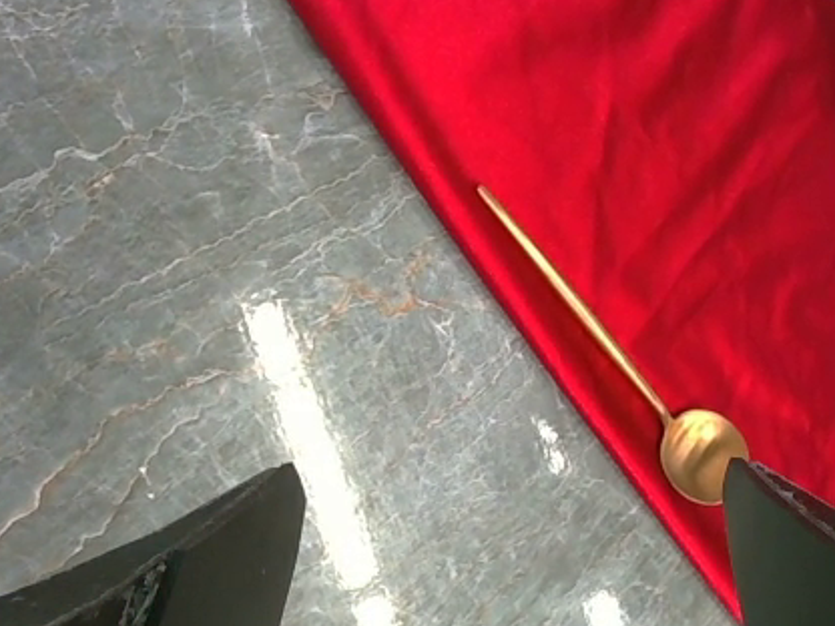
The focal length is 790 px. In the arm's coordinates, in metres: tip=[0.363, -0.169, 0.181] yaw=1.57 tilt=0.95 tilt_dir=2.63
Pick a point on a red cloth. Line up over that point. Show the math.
Red cloth: pixel (665, 103)
Spot straight below the gripper: (255, 399)
Gap right in the picture ~ 0.202 m
Gap up in the picture ~ 0.134 m
Picture right, in the arm's axes = (cos(yaw), sin(yaw)) = (cos(1.57), sin(1.57)) = (0.001, 1.000)
Picture up, in the arm's axes = (-sin(yaw), cos(yaw)) = (-1.000, 0.001)
Move = gap right * picture right + gap up * picture up = 0.202 * (0.001, 1.000) + 0.134 * (-1.000, 0.001) = (-0.134, 0.202) m
Goal = tip + move = (0.363, -0.169) + (-0.134, 0.202) = (0.229, 0.033) m
Length of the move = sqrt((-0.134)**2 + 0.202**2) = 0.242 m
Lined up already (within 0.02 m)? 0.242 >= 0.02, so no
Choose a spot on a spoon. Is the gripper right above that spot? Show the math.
Spoon: pixel (701, 440)
Spot straight below the gripper: (255, 399)
Gap right in the picture ~ 0.227 m
Gap up in the picture ~ -0.036 m
Picture right, in the arm's axes = (cos(yaw), sin(yaw)) = (cos(1.57), sin(1.57)) = (0.001, 1.000)
Picture up, in the arm's axes = (-sin(yaw), cos(yaw)) = (-1.000, 0.001)
Move = gap right * picture right + gap up * picture up = 0.227 * (0.001, 1.000) + (-0.036) * (-1.000, 0.001) = (0.036, 0.227) m
Goal = tip + move = (0.363, -0.169) + (0.036, 0.227) = (0.399, 0.058) m
Length of the move = sqrt(0.036**2 + 0.227**2) = 0.230 m
Lined up (within 0.02 m)? 0.230 >= 0.02, so no
